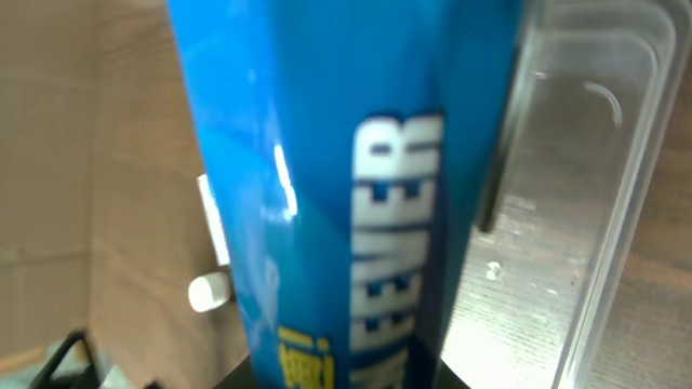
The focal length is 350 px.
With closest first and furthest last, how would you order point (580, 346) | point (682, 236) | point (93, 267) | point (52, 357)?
point (682, 236), point (580, 346), point (52, 357), point (93, 267)

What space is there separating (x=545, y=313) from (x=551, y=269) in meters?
0.032

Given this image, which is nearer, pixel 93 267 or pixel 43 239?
pixel 43 239

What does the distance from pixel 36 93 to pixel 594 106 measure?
0.932 m

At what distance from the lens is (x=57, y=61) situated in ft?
2.359

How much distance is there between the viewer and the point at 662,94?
20.2 centimetres

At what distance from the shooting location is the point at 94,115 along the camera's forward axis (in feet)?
2.558

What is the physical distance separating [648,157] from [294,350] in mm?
247

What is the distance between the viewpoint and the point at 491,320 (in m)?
0.263

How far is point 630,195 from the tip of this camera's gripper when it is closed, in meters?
0.213

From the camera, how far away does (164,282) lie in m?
0.590

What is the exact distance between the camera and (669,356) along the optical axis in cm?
20.2

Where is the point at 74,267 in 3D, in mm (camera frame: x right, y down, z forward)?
(-627, 174, 811)

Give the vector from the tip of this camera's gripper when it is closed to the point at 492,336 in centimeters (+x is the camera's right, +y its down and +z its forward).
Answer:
(11.3, 7.3, 16.8)

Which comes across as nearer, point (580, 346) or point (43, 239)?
point (580, 346)

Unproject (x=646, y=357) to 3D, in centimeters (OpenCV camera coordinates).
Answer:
(18.2, 9.9, 20.9)

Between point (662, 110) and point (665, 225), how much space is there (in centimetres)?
6.7

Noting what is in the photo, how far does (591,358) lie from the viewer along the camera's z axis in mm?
225

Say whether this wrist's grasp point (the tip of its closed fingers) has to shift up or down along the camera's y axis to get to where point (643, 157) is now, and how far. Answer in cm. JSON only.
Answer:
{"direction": "up", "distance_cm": 5.6}

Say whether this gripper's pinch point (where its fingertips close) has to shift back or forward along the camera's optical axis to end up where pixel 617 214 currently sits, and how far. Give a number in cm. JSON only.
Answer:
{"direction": "forward", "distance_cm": 12.0}

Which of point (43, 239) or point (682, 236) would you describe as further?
point (43, 239)

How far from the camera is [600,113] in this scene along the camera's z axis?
0.718 ft

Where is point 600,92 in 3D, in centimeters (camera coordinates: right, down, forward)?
(16.2, -6.3, 21.9)

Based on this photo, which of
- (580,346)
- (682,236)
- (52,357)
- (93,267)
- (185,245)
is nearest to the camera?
(682,236)

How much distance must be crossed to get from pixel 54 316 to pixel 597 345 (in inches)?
40.56

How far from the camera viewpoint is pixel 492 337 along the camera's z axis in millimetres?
262

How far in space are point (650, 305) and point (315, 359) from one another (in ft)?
0.809
